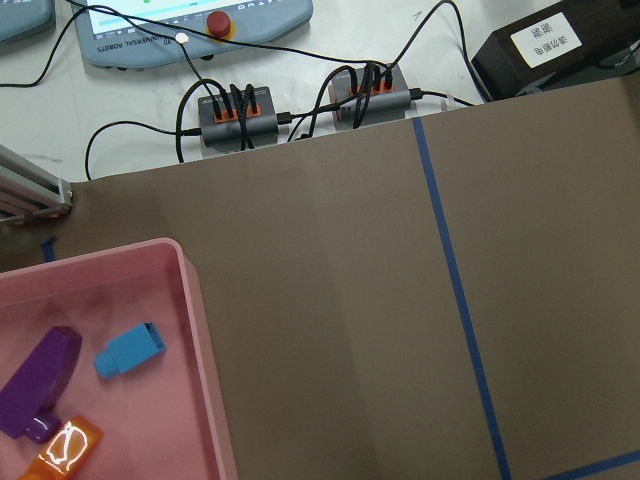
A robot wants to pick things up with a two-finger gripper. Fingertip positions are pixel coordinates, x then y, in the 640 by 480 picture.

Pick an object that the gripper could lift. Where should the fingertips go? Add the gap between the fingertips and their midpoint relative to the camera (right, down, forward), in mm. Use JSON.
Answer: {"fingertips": [[117, 327], [144, 375]], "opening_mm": 53, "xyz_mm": [-183, 109, 445]}

